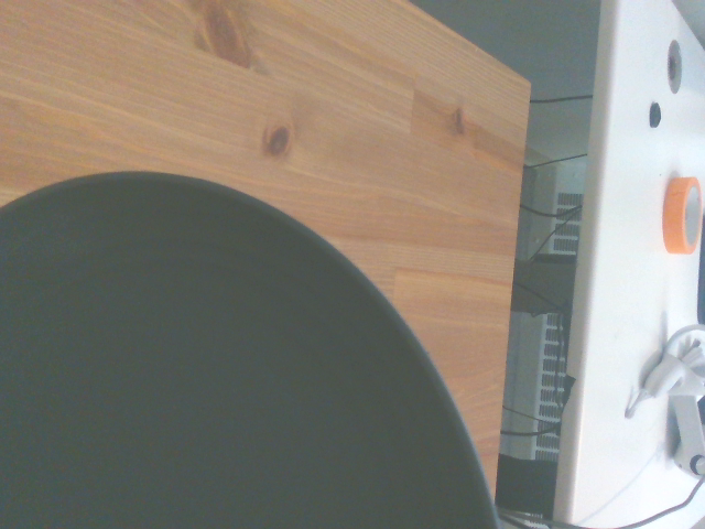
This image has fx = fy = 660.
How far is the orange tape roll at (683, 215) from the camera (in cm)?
86.6
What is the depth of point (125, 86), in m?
0.299
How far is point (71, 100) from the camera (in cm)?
28.1
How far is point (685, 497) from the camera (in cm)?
105.8
